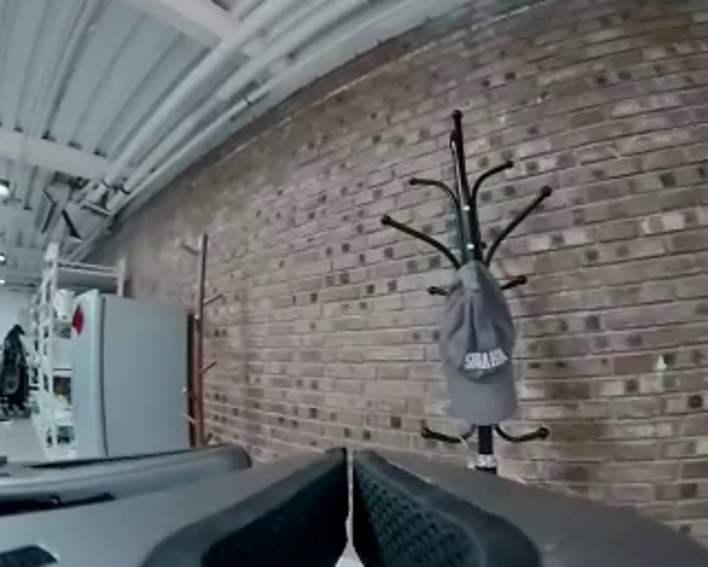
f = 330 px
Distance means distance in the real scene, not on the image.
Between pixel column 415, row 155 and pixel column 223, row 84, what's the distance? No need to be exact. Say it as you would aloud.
four feet
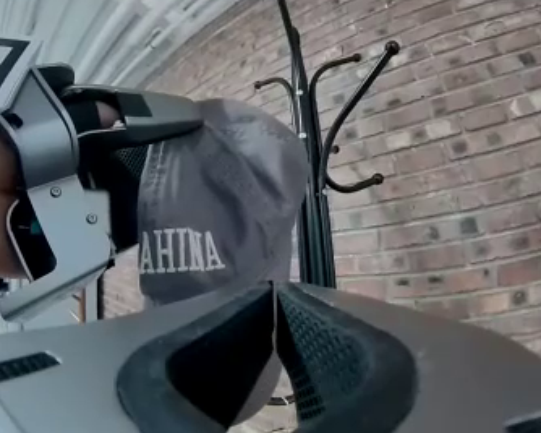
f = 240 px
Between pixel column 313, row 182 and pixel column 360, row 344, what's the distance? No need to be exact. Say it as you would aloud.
one foot
